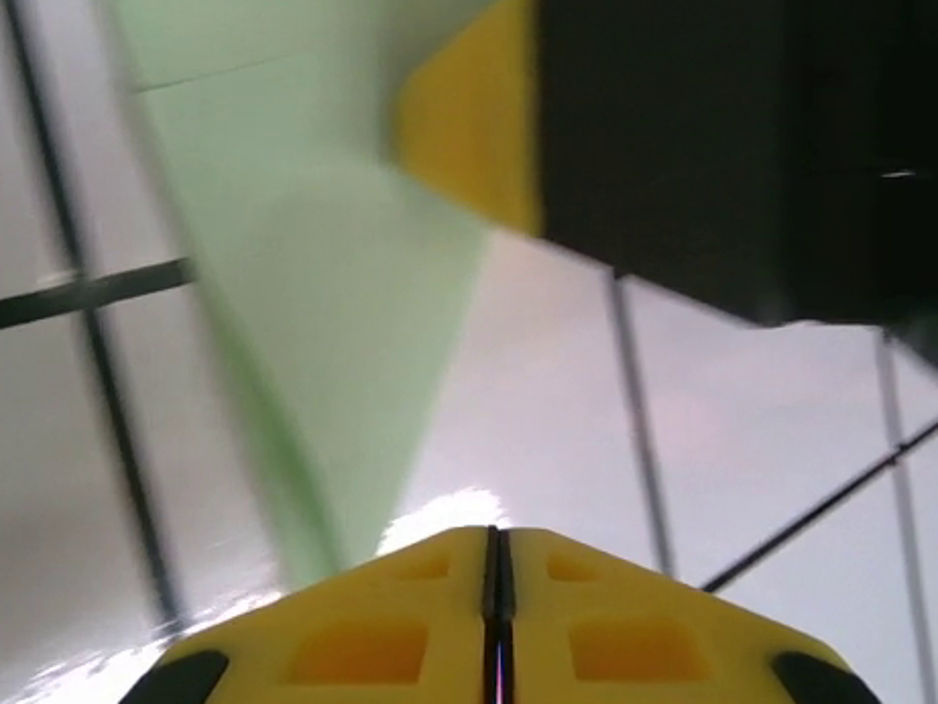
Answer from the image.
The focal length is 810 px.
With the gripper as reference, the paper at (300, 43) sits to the left.
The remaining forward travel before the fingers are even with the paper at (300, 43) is 0.065 m.
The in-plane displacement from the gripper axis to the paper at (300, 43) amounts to 0.033 m left and 0.047 m up.
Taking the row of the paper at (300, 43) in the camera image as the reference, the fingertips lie below it.
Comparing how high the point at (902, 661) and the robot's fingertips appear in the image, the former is lower.
